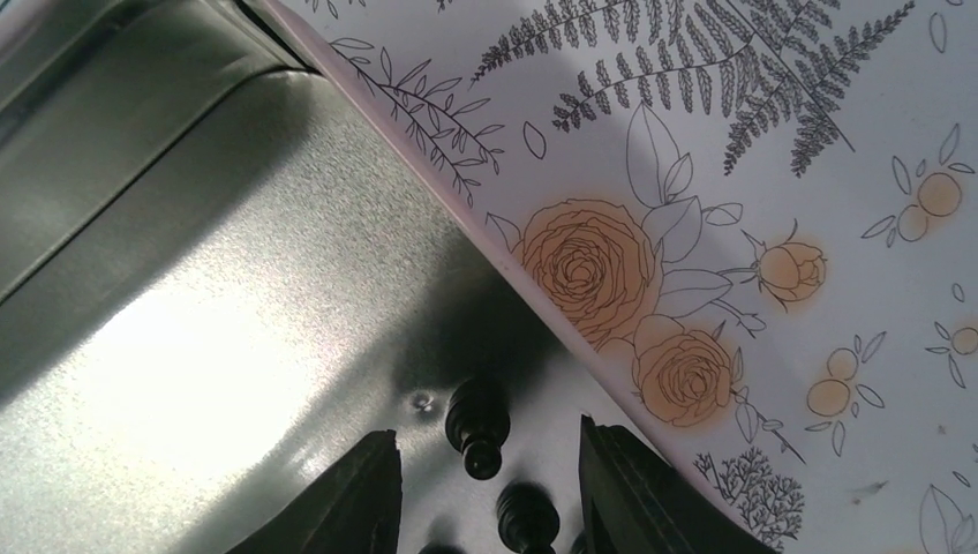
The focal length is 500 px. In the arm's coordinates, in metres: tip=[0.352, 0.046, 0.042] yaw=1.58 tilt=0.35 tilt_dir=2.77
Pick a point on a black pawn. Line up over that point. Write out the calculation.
Black pawn: at (476, 420)
Where the gripper would land: (490, 415)
Offset right in the image: about -0.003 m
Offset up in the image: about -0.002 m
Image right, in the arm's axes = (cos(yaw), sin(yaw)) = (cos(1.58), sin(1.58)) = (-0.009, 1.000)
Image up, in the arm's axes = (-sin(yaw), cos(yaw)) = (-1.000, -0.009)
Move = offset right * image right + offset up * image up = -0.003 * (-0.009, 1.000) + (-0.002) * (-1.000, -0.009) = (0.002, -0.003) m
New position = tip + move = (0.352, 0.046) + (0.002, -0.003) = (0.354, 0.043) m
Distance to move = sqrt(0.002^2 + (-0.003)^2) = 0.004 m
Lined up to begin with (within 0.02 m)? 0.004 < 0.02, so yes
